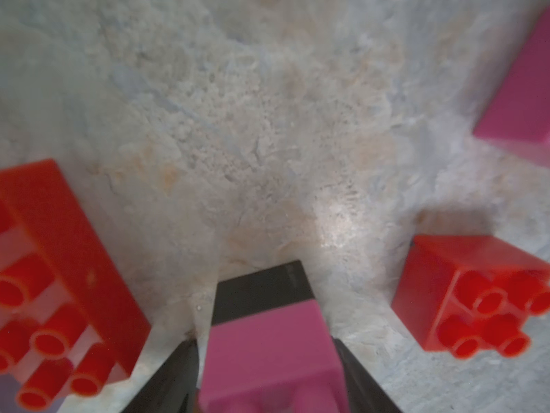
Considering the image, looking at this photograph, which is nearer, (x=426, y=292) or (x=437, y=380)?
(x=426, y=292)

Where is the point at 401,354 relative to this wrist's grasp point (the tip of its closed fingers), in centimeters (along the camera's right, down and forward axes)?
(6.0, 0.6, 0.9)

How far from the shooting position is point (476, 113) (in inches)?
2.80

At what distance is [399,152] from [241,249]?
2.22 inches

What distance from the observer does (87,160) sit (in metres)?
0.06

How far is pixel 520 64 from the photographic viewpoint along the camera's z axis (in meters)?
0.07

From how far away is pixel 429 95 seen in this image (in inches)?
2.67

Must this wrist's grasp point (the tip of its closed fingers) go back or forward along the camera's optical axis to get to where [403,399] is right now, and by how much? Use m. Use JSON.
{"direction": "forward", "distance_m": 0.019}

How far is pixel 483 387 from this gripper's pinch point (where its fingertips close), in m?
0.12

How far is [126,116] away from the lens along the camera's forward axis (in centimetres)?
6.0

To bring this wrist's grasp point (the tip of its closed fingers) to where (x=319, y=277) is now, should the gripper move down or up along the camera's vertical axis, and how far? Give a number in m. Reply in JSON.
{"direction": "up", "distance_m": 0.030}

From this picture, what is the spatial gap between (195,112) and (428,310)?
0.09 m

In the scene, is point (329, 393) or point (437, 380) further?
point (437, 380)

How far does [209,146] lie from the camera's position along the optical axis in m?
0.07

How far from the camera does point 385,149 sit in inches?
2.82

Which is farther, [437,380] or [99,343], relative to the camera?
[437,380]

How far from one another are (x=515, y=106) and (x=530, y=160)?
2.1 cm

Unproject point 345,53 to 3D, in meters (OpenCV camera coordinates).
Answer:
(0.018, -0.036, 0.061)

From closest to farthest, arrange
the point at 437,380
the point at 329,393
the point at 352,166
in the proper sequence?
the point at 329,393 → the point at 352,166 → the point at 437,380

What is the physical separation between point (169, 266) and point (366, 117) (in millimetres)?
74

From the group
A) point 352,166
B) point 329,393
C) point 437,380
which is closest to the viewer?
point 329,393

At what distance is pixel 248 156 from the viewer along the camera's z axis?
6.7 centimetres

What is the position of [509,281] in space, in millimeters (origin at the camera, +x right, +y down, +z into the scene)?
(71, 21, 73)

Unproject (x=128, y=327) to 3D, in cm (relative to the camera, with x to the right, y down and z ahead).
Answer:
(-4.8, 3.7, 7.2)

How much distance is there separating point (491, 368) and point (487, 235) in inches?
2.84

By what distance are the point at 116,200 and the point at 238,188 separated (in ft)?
0.12

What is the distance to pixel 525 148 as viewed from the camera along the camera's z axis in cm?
6.8
